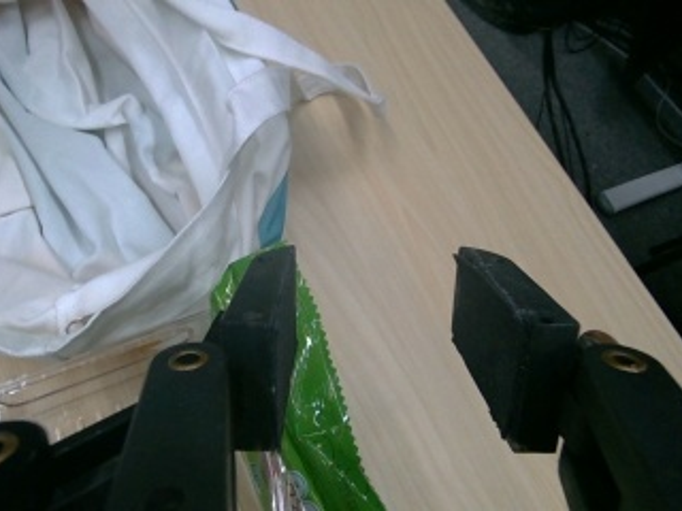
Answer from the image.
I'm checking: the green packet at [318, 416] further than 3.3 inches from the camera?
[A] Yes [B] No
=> [A] Yes
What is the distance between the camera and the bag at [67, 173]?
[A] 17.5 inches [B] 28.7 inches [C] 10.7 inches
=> [C] 10.7 inches
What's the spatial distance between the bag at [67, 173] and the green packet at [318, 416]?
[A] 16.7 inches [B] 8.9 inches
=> [B] 8.9 inches
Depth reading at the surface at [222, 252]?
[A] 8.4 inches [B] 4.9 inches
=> [A] 8.4 inches
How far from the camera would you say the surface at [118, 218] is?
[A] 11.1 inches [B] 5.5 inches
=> [A] 11.1 inches
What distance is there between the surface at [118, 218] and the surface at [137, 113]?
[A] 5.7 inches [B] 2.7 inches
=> [B] 2.7 inches
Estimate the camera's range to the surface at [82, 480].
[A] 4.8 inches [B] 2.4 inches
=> [B] 2.4 inches
